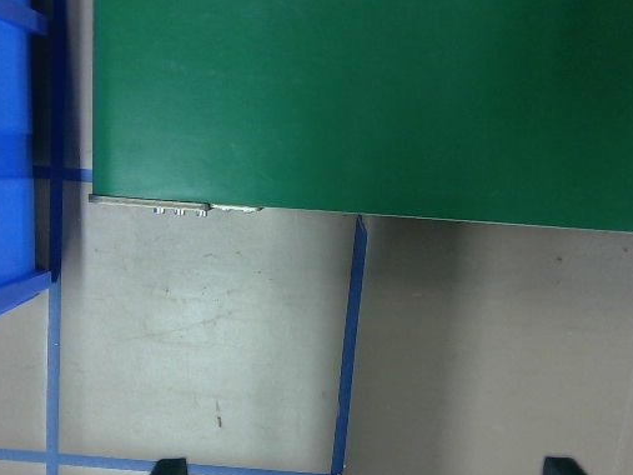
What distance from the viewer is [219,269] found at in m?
0.47

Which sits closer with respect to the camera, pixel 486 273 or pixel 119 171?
pixel 119 171

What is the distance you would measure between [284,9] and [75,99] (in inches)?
7.21

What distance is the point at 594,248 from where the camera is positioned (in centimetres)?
46.1

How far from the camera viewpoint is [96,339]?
0.47m

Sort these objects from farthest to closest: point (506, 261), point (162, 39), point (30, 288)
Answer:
point (506, 261) > point (30, 288) > point (162, 39)

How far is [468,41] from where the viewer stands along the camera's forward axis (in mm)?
377

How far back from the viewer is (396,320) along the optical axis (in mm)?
469

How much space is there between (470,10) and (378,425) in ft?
1.06

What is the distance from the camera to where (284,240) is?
462 mm

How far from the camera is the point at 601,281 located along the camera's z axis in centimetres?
46.5

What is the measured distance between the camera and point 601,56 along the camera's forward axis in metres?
0.38

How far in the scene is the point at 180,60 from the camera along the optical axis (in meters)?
0.38

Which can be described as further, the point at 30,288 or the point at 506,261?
the point at 506,261

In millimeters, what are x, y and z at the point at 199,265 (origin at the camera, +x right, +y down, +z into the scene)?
(-94, 23, 464)

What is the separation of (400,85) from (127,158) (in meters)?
0.18

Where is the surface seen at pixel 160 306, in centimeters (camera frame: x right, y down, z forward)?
(-12.6, 5.6, 46.8)

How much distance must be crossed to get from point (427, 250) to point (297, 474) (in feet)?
0.72

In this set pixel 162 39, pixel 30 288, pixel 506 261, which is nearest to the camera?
pixel 162 39

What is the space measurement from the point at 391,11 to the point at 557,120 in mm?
130

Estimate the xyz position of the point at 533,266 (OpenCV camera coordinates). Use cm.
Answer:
(17.5, 2.4, 46.3)

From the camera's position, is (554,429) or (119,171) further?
(554,429)

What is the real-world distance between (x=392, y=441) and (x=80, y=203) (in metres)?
0.32
